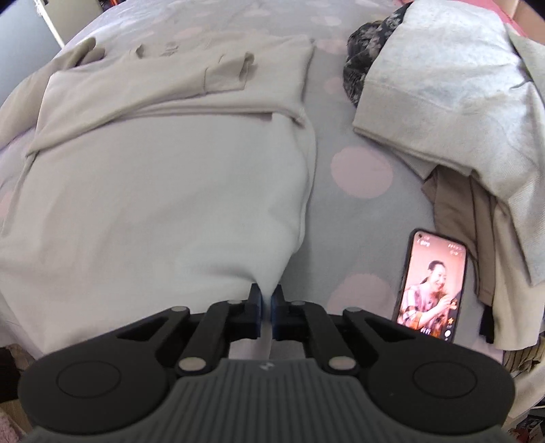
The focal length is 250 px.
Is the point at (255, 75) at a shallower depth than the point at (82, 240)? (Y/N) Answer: N.
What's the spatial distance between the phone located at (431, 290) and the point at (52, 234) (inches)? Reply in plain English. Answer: The estimated distance from the point at (52, 234) to the phone located at (431, 290) is 18.5 inches.
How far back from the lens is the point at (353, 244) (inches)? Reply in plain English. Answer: The z-distance from the camera to the point at (353, 244) is 9.3 inches.
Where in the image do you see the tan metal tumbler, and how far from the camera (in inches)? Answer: The camera can't see the tan metal tumbler from here.
